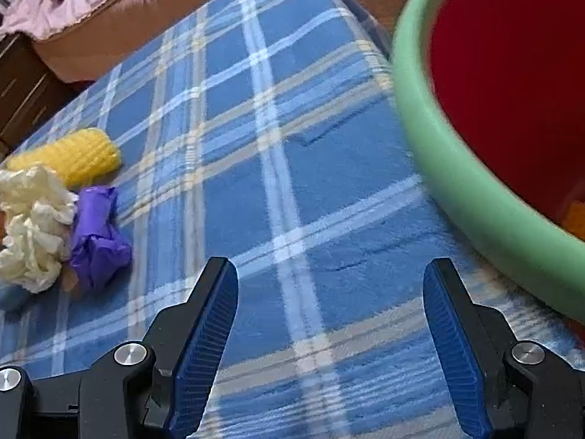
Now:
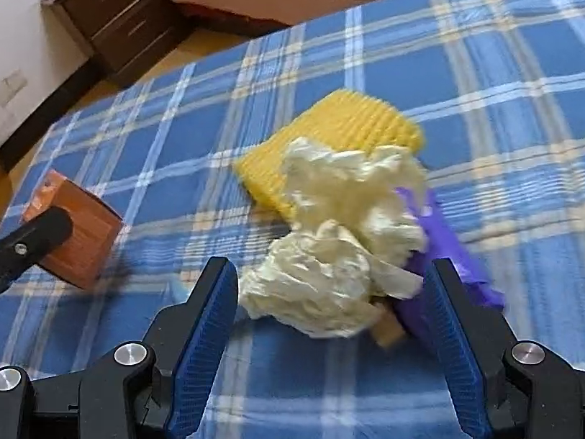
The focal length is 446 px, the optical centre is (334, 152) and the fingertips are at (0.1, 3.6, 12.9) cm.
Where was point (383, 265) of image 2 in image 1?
[37, 233]
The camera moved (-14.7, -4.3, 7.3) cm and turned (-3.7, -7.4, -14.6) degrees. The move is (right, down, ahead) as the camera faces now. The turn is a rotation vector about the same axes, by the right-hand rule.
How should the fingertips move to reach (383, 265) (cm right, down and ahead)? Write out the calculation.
Same point in image 1: (37, 233)
Lens distortion: too large to triangulate
Estimated depth ≈ 13.7 cm
Right of the camera ≈ 1.6 cm
Down from the camera ≈ 3.6 cm
From the fingertips = (right, down, depth) - fingertips = (1.6, 3.6, 13.7) - (0.1, 3.6, 12.9) = (1.5, 0.0, 0.8) cm
Between the fingers? maybe
